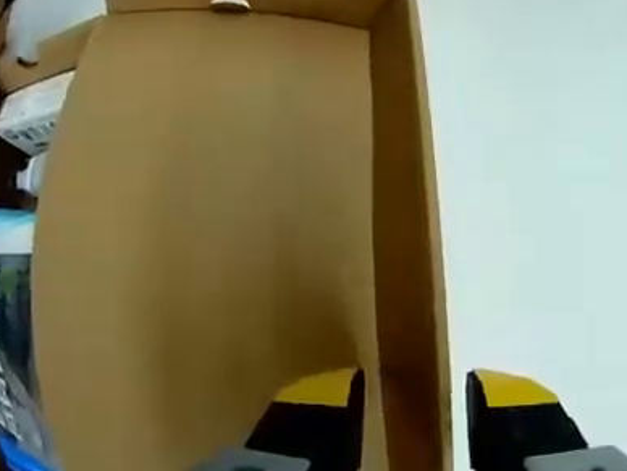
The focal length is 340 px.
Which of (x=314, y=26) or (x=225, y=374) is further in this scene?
(x=314, y=26)

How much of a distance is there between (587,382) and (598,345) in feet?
0.092

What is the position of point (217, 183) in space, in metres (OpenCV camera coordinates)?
(-0.040, -0.020, 0.133)

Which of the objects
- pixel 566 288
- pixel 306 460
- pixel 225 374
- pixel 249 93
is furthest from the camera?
pixel 566 288

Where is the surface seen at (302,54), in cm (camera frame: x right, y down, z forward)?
(-0.9, -8.6, 14.8)

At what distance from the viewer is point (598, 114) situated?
0.630ft

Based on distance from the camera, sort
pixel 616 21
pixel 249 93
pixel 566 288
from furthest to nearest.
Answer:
pixel 616 21 → pixel 566 288 → pixel 249 93

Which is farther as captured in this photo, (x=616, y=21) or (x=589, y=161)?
(x=616, y=21)

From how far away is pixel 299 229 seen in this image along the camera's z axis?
0.436 feet

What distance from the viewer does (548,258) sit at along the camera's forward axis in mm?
178

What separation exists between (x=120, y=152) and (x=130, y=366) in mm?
88

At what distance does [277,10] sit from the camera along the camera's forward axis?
14.7 centimetres

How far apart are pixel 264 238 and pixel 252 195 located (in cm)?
1.8

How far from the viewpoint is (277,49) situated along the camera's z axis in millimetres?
147

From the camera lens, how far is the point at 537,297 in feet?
0.572

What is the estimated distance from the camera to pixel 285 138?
13.9 cm

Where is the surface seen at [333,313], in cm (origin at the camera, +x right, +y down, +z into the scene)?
(0.7, 3.0, 12.8)

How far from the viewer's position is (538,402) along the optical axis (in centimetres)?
7.0

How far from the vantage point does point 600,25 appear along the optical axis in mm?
210

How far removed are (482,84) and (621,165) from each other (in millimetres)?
137

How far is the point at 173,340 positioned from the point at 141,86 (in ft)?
0.372

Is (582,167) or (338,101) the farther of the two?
(582,167)

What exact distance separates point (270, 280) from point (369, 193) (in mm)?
53
